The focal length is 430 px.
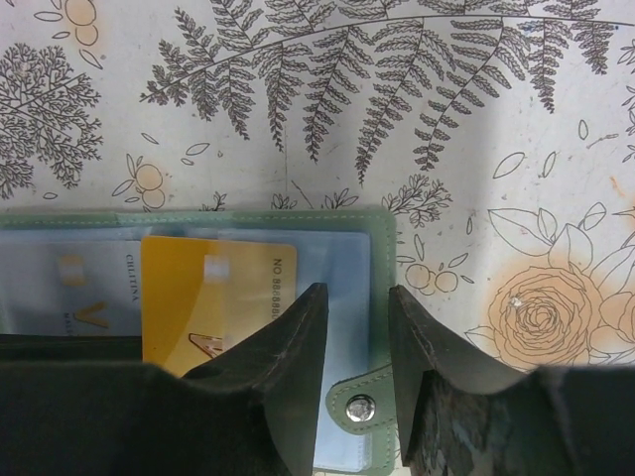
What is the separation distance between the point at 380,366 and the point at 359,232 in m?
0.052

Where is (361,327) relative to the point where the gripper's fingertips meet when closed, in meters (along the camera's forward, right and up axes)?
(0.009, 0.003, -0.013)

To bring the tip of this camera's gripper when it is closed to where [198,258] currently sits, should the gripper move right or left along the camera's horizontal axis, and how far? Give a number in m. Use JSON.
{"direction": "left", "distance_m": 0.055}

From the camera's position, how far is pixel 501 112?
0.138 meters

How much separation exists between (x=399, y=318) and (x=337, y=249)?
4.4 cm

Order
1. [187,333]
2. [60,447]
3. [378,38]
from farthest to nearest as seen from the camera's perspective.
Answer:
1. [187,333]
2. [378,38]
3. [60,447]

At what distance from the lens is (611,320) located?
14.4cm

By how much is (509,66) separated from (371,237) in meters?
0.073

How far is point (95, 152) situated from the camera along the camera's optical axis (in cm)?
16.6

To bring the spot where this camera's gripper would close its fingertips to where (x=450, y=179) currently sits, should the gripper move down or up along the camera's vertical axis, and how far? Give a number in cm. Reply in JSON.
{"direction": "up", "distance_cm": 4.0}

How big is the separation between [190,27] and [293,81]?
4.0 centimetres

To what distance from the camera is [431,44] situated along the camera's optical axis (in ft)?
0.451

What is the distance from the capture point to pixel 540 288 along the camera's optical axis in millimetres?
147

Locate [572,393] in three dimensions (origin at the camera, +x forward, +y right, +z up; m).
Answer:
(0.030, 0.019, -0.012)

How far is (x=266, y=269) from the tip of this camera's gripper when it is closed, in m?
0.034

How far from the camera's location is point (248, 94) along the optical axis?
152mm

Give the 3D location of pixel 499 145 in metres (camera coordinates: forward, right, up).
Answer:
(0.140, 0.062, 0.031)

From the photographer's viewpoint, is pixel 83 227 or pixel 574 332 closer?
pixel 574 332

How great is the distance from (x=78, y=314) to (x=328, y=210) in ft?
0.343

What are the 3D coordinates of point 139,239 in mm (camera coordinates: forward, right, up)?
(164, -65, -1)

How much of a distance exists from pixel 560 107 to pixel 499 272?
0.193 ft

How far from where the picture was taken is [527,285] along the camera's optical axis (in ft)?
0.483

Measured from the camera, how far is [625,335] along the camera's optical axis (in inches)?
5.68

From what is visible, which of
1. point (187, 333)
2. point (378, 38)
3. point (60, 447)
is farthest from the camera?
point (187, 333)

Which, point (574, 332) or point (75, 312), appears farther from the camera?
point (75, 312)

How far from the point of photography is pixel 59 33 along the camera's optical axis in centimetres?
15.9

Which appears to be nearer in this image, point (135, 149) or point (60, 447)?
point (60, 447)
